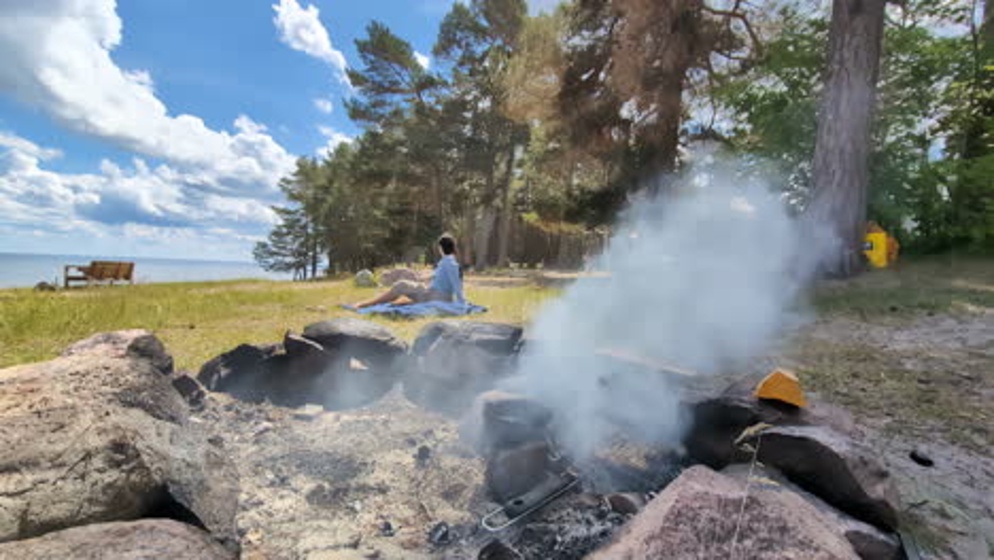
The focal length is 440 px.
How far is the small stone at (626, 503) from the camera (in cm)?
178.3
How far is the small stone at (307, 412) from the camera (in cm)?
288.7
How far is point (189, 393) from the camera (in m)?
2.732
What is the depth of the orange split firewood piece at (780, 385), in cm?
211.9
